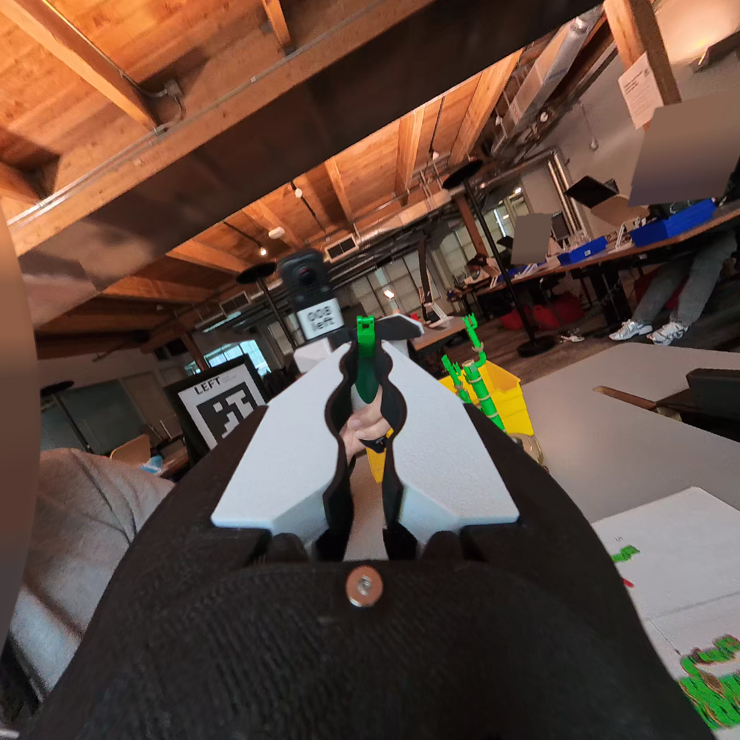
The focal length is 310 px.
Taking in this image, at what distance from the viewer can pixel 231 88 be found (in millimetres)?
2526

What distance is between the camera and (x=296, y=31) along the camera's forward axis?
2434 mm

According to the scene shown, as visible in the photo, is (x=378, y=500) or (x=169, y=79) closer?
(x=378, y=500)

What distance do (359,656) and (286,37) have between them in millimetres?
3448

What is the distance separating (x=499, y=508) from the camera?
66 millimetres

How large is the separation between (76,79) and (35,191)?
1.09m

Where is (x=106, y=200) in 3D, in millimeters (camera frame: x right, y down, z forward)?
(-2300, -1477, 2707)

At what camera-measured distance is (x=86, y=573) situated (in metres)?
0.30

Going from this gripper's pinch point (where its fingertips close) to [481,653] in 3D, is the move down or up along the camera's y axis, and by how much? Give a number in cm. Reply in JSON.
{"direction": "down", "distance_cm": 5.3}

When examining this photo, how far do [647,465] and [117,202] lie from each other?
3.84m

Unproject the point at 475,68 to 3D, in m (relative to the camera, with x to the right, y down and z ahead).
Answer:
(0.810, -2.328, 2.394)

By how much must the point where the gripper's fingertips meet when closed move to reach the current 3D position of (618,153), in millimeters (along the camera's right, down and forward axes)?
(3987, -3459, 4828)

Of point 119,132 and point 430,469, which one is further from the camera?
point 119,132

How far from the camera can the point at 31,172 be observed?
2.69 metres

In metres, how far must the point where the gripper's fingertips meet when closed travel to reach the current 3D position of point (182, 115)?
3.55

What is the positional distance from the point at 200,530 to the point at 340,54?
3.47 metres

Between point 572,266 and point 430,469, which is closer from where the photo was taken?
point 430,469

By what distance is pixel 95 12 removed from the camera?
75.57 inches

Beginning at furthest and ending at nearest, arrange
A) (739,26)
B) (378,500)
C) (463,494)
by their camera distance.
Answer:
(739,26), (378,500), (463,494)

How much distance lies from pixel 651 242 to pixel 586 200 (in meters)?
0.57

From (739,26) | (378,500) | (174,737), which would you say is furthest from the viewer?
(739,26)

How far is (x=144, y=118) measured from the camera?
94.15 inches

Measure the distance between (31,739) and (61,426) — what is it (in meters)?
5.91

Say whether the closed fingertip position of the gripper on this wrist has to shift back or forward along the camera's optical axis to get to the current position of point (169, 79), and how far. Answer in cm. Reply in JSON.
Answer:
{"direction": "forward", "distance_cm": 234.5}

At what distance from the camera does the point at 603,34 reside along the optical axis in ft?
14.19

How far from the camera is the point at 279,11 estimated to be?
2.12 m

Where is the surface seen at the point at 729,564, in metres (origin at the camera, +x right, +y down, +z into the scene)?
(0.275, 0.149, 0.238)
